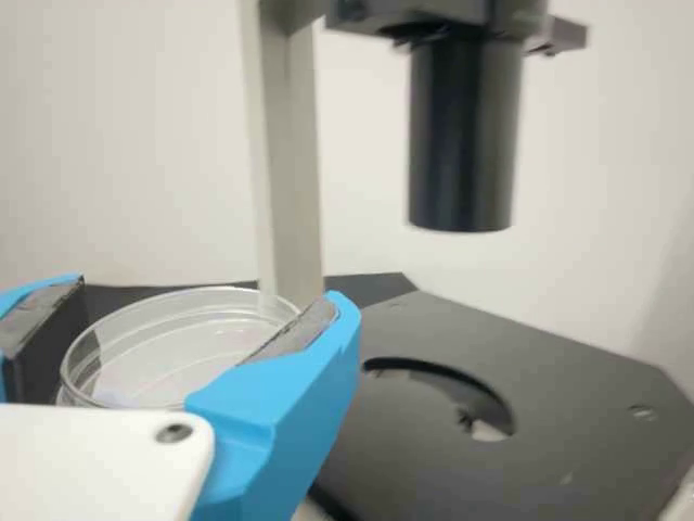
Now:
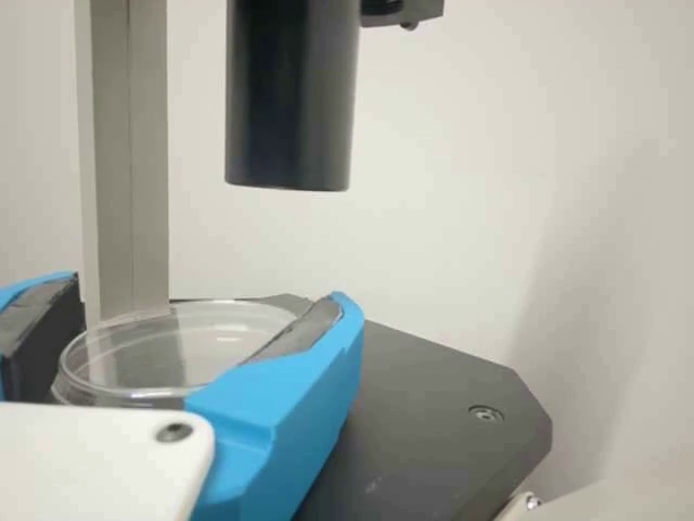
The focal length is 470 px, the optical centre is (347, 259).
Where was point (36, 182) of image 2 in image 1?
[165, 243]
